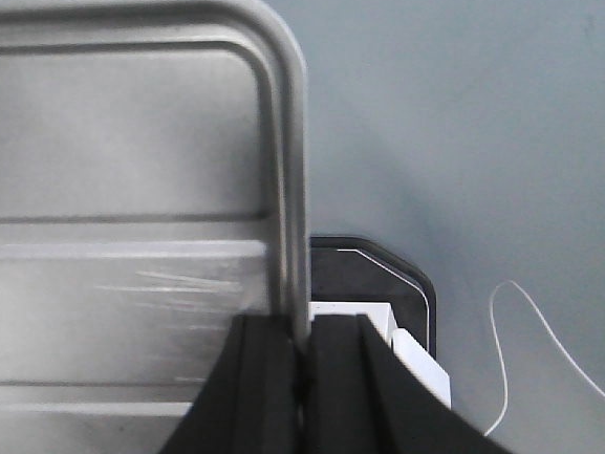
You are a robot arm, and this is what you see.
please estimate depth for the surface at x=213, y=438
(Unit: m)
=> 0.08
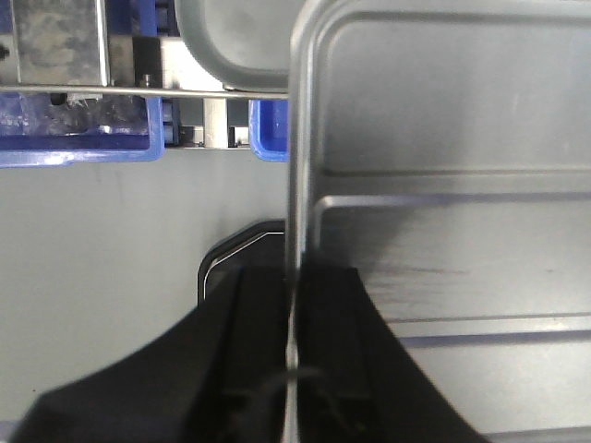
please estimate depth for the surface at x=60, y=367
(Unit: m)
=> 1.11
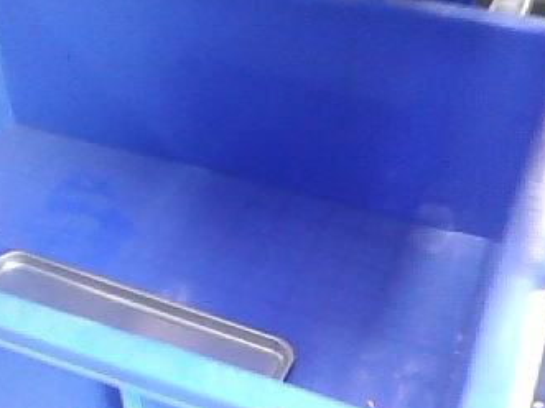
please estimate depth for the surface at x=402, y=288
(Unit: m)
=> 0.57
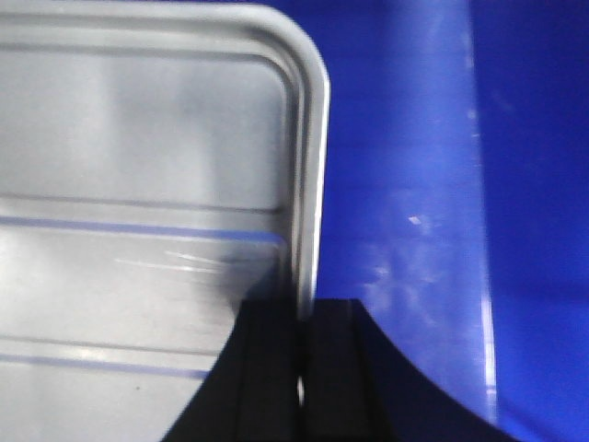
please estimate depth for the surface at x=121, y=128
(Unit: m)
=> 0.12
